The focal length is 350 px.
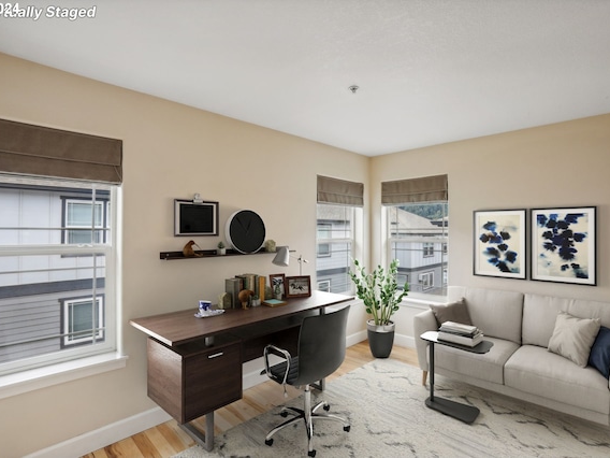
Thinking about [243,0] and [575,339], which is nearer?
[243,0]

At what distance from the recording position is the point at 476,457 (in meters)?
2.26

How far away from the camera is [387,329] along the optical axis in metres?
3.98

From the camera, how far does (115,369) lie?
8.21ft

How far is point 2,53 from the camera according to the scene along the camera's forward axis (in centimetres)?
211

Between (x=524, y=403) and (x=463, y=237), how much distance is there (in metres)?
1.71

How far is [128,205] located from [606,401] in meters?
3.63

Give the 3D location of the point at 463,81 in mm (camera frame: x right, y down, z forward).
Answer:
(1095, -1019, 2368)

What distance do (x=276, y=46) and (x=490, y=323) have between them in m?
3.16

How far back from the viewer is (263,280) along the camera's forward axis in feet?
10.1

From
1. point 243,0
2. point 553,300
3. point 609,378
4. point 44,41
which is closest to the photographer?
point 243,0

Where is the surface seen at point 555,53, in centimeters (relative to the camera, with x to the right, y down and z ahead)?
(146, -102, 198)

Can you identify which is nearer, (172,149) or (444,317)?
(172,149)

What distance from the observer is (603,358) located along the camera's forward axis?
98.1 inches

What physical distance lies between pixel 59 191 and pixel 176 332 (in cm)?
126

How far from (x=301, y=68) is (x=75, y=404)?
2649 mm

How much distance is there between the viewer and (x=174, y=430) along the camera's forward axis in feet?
8.60

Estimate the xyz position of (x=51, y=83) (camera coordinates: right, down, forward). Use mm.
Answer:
(-1633, -937, 2284)

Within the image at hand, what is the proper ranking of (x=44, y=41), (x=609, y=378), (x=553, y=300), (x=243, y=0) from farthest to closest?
(x=553, y=300)
(x=609, y=378)
(x=44, y=41)
(x=243, y=0)

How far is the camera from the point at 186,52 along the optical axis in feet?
6.73

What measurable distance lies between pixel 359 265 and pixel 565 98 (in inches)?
107

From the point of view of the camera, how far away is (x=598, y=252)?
119 inches

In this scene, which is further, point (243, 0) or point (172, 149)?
point (172, 149)
